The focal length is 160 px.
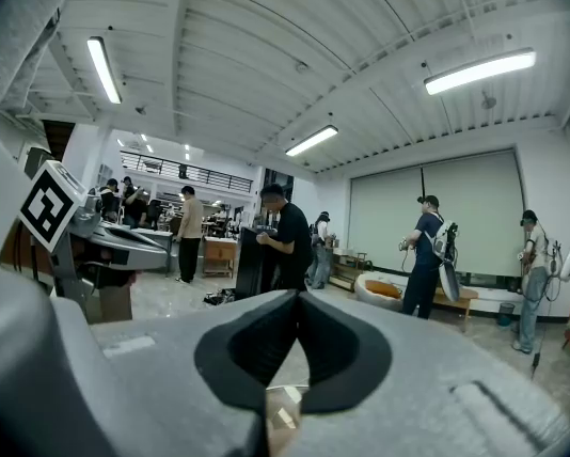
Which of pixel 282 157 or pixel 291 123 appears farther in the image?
pixel 282 157

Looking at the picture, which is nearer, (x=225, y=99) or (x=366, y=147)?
(x=225, y=99)

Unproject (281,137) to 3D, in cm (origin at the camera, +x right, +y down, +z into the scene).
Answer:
(-9.4, -176.2, 279.5)

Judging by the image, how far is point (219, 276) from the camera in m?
3.341

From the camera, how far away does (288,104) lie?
6.385 ft

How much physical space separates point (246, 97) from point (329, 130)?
4.371 ft

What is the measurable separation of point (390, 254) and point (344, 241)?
117.6 centimetres

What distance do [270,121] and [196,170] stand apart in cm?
438.3

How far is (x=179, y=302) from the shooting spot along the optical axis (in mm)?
1903

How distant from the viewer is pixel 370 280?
100.27 inches

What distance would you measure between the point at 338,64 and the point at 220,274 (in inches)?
160.83

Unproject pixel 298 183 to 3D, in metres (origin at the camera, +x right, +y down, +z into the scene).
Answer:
(0.482, -1.663, 5.667)

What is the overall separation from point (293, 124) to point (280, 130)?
418 millimetres

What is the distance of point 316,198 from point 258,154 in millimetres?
2169

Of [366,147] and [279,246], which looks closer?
[279,246]

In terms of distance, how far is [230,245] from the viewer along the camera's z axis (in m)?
3.280

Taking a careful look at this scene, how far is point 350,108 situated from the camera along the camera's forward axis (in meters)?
1.831

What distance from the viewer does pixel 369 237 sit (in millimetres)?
3405

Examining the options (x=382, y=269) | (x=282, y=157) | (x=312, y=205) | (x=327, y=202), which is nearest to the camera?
(x=382, y=269)

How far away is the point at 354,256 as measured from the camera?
11.051 feet

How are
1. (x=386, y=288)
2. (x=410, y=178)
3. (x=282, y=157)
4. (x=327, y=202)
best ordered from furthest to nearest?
(x=327, y=202), (x=282, y=157), (x=410, y=178), (x=386, y=288)

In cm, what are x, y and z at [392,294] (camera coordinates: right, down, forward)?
(168.6, 109.6, 218.1)

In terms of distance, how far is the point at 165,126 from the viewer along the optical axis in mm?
2514
